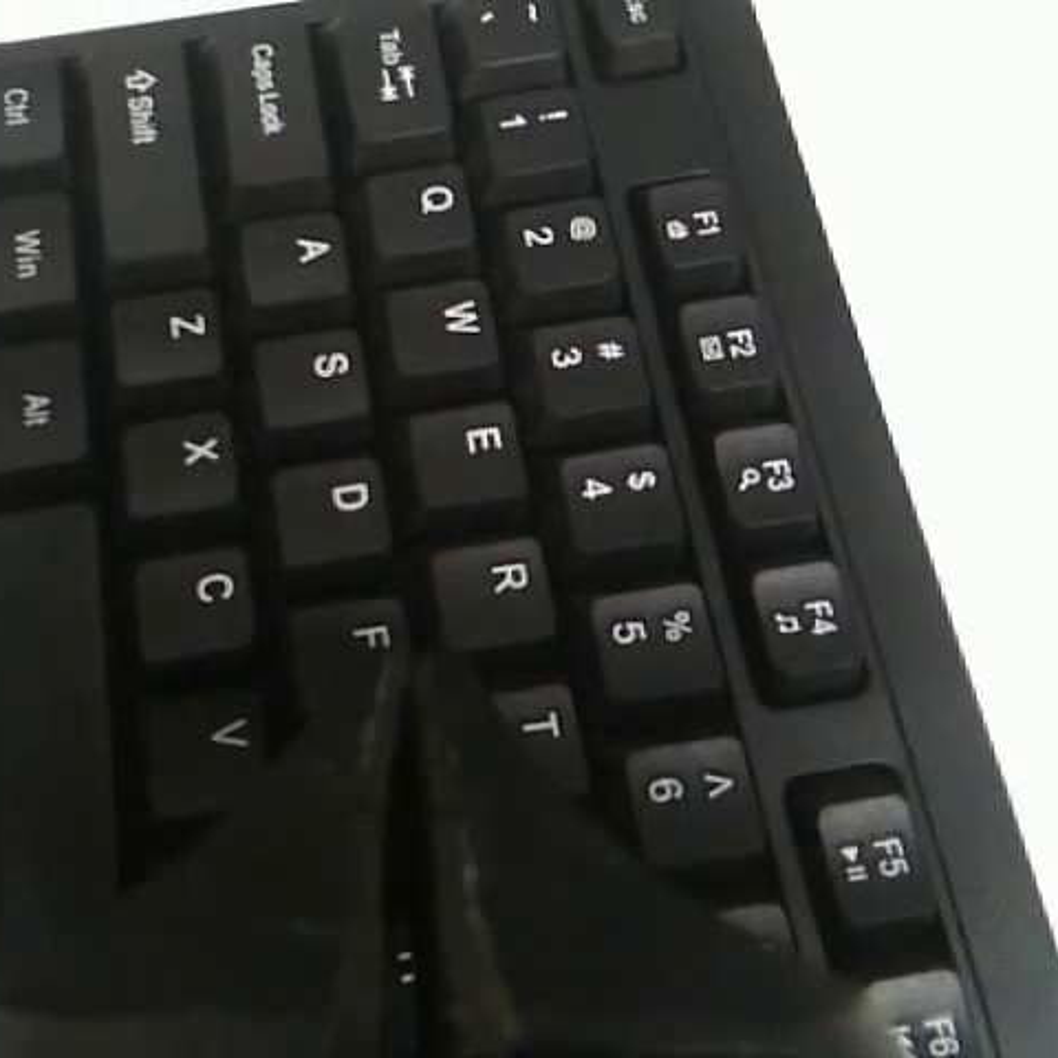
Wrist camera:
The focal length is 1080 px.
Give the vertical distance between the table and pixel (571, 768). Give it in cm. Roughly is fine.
approximately 2 cm

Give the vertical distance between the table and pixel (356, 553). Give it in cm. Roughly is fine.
approximately 2 cm

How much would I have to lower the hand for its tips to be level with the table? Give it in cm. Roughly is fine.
approximately 3 cm

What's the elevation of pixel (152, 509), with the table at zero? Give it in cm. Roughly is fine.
approximately 2 cm

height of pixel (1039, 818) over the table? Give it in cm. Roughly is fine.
approximately 0 cm

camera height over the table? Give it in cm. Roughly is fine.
approximately 16 cm

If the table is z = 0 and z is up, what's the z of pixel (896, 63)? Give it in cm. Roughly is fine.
approximately 0 cm

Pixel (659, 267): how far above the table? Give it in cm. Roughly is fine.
approximately 2 cm

